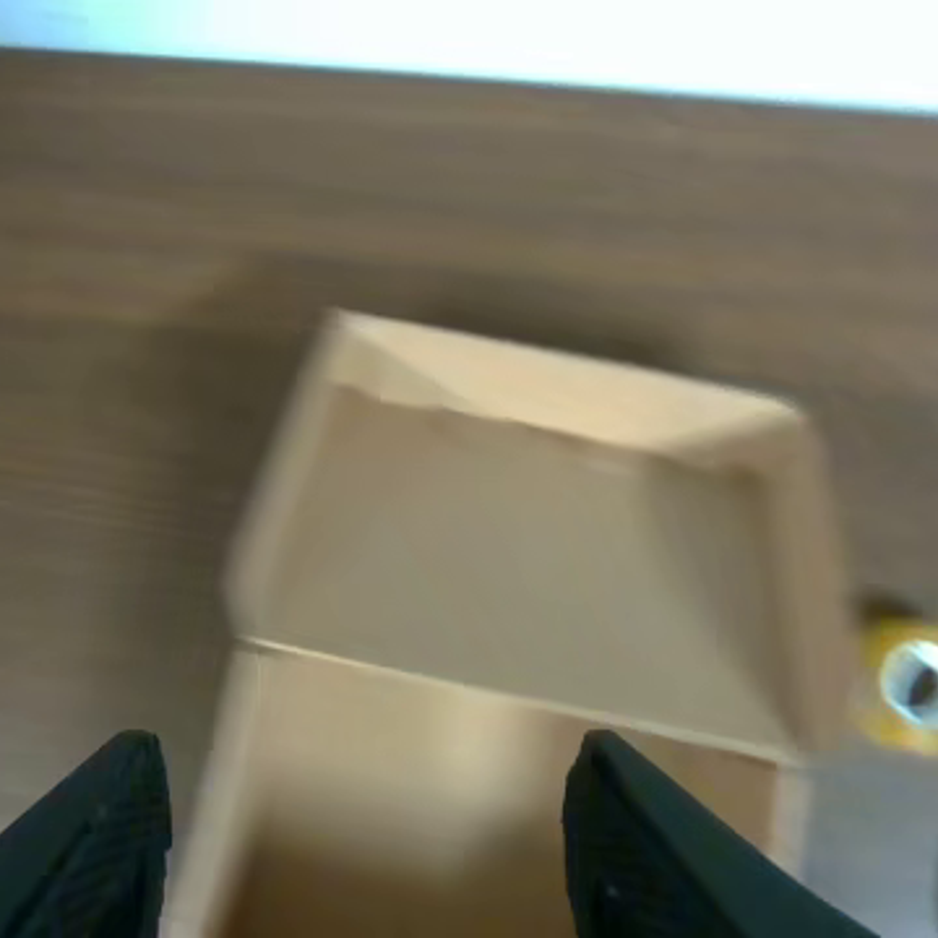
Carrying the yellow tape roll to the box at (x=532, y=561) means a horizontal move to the left in the frame.
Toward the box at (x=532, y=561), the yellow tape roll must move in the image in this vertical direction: up.
